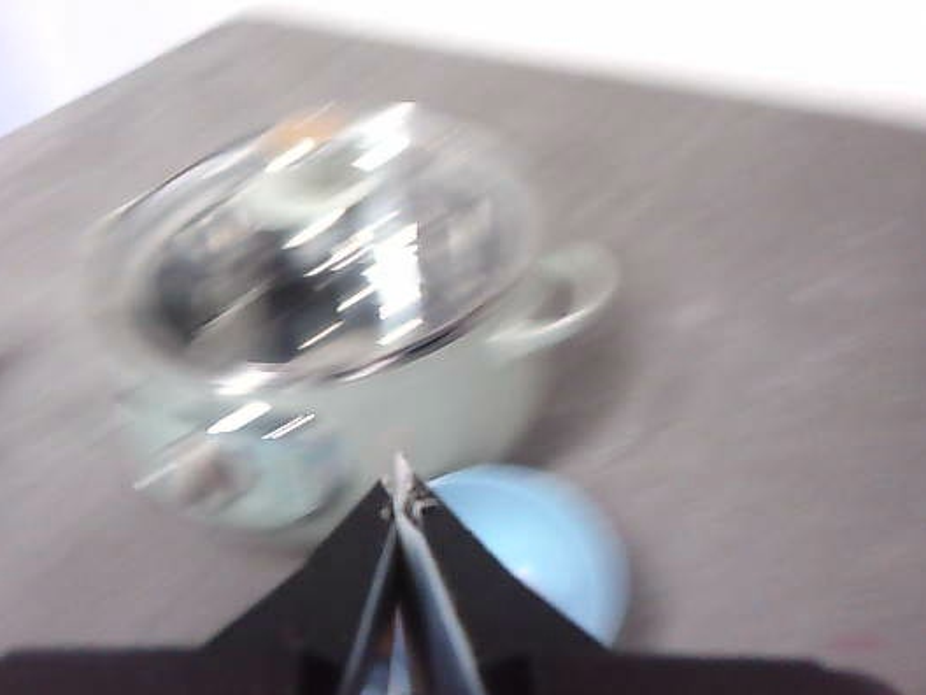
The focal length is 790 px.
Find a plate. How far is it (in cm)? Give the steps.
Pixel: (537, 548)
Edges: (479, 466), (625, 611)
Size in pixels = sqrt((625 - 479)^2 + (611 - 466)^2) = 206 px
Real size: about 10.3 cm
Distance from the camera = focal length * real size / size in pixels = 790 * 10.3 / 206 = 39.5 cm
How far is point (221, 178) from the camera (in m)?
0.486
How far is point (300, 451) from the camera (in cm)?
36.7
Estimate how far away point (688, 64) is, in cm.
78.6
